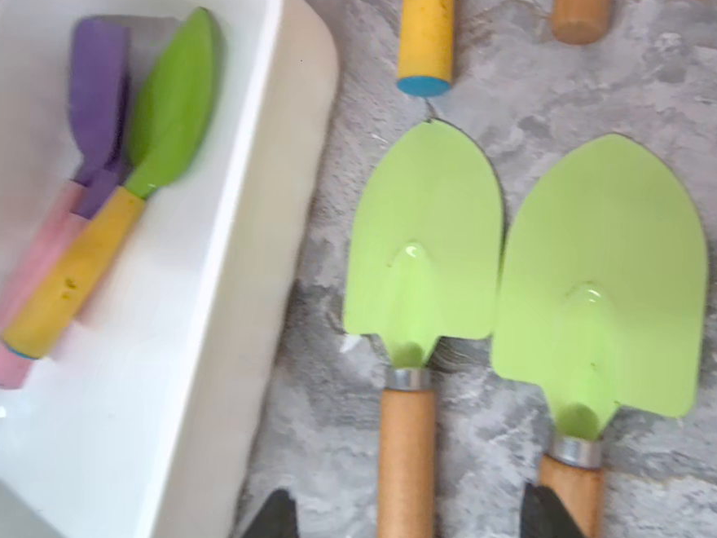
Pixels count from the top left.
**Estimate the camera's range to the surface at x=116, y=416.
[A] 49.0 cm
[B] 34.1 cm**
B

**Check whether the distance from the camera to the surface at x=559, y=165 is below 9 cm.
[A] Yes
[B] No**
B

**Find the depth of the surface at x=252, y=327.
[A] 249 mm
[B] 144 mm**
A

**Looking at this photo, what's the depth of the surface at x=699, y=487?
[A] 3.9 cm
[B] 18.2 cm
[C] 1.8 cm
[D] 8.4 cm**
B

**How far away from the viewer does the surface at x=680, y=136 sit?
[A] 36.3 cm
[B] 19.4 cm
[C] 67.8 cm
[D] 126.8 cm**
B

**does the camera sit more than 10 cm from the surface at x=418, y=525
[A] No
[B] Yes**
B

